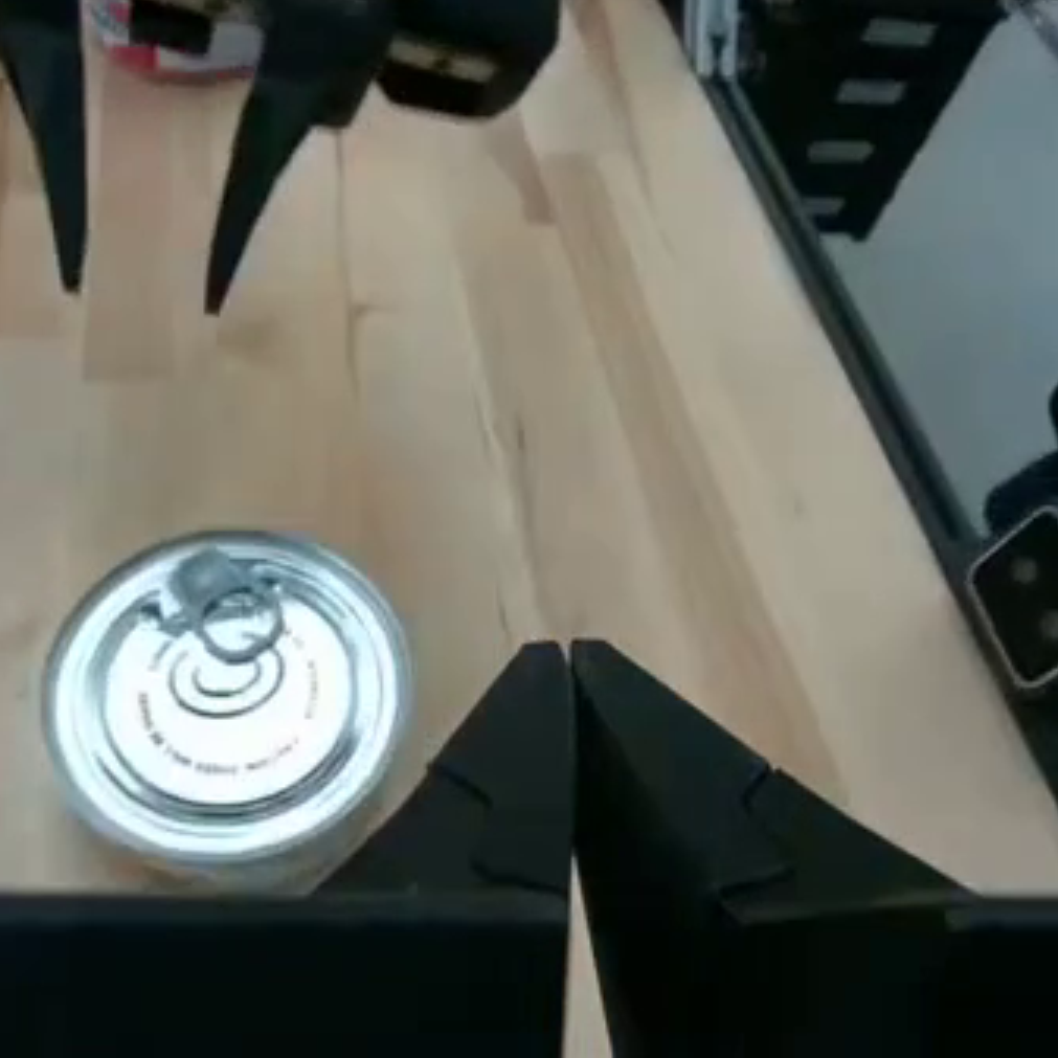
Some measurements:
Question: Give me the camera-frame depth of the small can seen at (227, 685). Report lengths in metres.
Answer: ~0.240 metres

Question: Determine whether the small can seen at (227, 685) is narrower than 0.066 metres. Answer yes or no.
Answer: no

